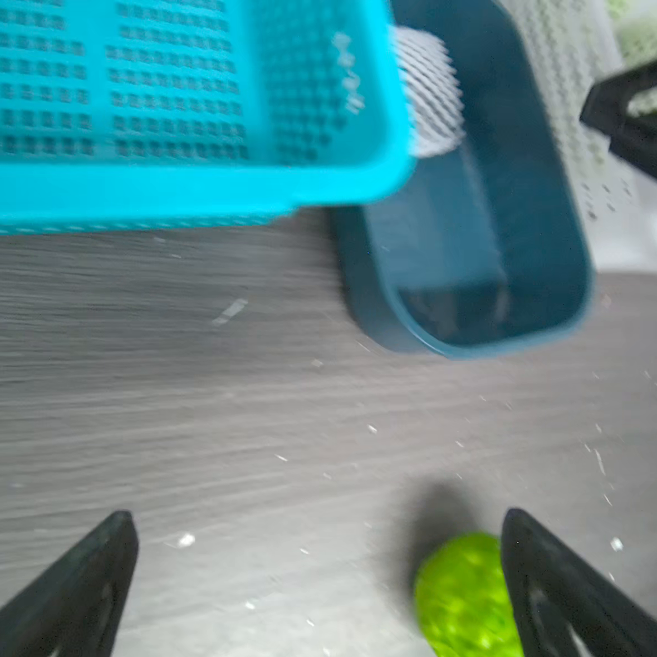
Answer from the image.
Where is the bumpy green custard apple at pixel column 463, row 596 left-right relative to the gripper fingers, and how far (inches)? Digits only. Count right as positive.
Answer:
3.0
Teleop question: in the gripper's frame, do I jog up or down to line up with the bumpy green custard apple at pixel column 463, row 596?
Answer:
down
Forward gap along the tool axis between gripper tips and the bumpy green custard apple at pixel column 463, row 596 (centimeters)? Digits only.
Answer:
4.7
